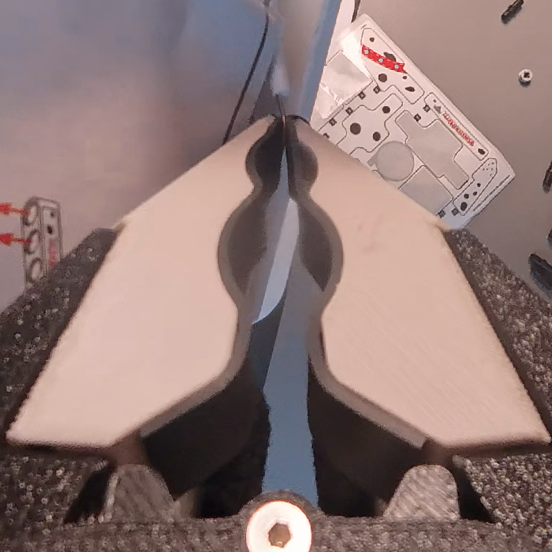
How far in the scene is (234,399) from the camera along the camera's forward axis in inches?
2.94

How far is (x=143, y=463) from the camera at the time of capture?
0.07 meters

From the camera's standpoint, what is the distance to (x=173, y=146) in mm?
113

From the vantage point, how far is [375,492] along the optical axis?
0.08 metres

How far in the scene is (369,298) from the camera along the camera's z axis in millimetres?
85

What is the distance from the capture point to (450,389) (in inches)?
2.88

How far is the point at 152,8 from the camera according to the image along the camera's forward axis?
98 mm

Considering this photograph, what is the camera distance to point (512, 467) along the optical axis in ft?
0.22
